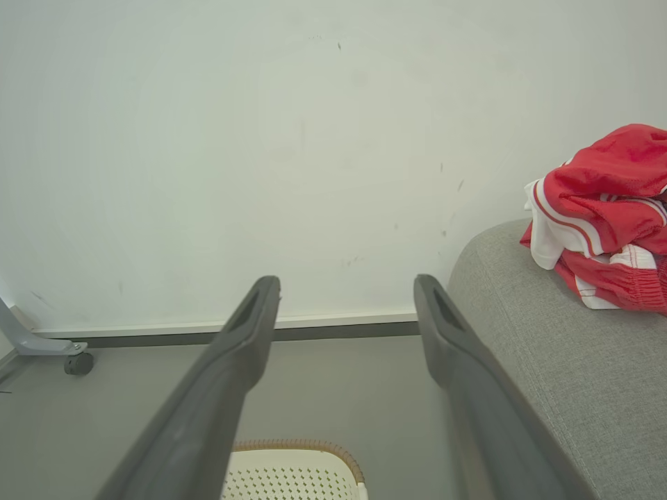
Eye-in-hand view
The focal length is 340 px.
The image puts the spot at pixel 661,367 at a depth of 8.3 inches.
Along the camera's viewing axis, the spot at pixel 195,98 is 24.1 inches out.
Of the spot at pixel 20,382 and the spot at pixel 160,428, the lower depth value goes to the spot at pixel 160,428.
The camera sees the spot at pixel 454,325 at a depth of 3.4 inches.
